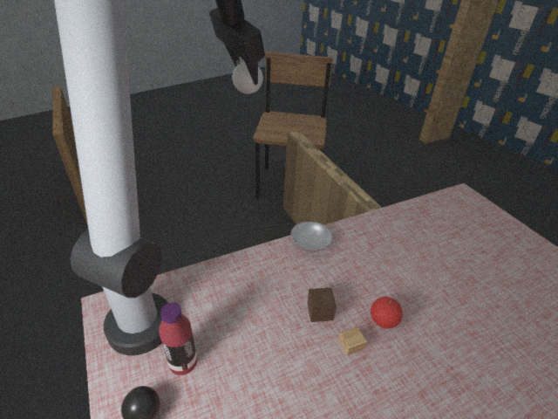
the ball at (140,403) vs the bowl at (311,236) farther = The bowl
pixel (115,345) or pixel (76,298) farther away = Pixel (76,298)
depth reading for the block at (352,340) = 67.3 centimetres
larger camera distance the bottle at (177,340) or pixel (421,256) = Pixel (421,256)
distant one of pixel (59,281), pixel (532,305) = Pixel (59,281)
